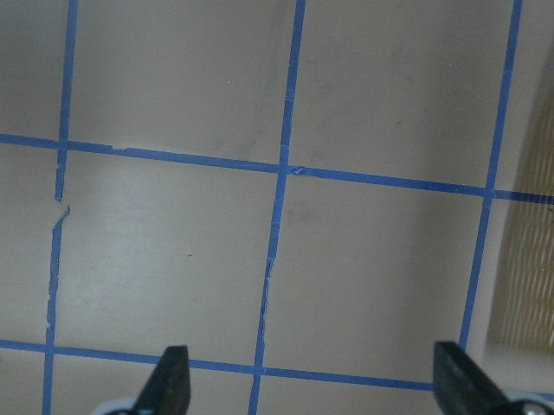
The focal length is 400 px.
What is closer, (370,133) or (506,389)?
(370,133)

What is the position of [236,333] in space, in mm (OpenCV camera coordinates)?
(-49, 148, 474)

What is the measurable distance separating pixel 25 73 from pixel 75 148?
0.316 feet

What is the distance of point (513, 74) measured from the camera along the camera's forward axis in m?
0.45

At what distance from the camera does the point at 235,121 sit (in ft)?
1.47

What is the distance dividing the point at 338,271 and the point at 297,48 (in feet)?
0.84

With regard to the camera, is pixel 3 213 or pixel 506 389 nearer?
pixel 3 213

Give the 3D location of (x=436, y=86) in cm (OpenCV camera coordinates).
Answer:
(17.5, -13.5, 44.7)

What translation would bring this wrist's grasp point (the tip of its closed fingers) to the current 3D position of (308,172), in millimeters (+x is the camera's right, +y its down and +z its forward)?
(22, -97, 295)

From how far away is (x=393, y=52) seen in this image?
44.2 cm

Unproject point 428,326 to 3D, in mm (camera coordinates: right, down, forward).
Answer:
(178, 141, 478)

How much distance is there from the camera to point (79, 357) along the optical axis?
47.3 cm

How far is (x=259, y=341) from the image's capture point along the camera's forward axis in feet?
1.56

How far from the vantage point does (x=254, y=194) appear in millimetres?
456

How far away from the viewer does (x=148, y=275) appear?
46.4 cm

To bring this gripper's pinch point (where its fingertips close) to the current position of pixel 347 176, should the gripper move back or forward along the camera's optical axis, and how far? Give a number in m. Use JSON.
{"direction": "forward", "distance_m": 0.296}

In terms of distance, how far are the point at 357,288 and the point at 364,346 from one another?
2.83 inches

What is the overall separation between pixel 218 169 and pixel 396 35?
0.805ft

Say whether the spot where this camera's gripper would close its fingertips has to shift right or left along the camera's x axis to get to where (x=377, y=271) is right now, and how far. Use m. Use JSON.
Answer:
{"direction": "right", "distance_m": 0.104}

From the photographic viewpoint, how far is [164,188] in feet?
1.49

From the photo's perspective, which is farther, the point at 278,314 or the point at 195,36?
the point at 278,314

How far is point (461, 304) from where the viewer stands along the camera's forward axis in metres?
0.47

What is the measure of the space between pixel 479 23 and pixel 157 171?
391 millimetres

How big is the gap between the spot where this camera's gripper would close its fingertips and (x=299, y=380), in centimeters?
35.5

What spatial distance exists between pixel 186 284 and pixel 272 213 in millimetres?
128
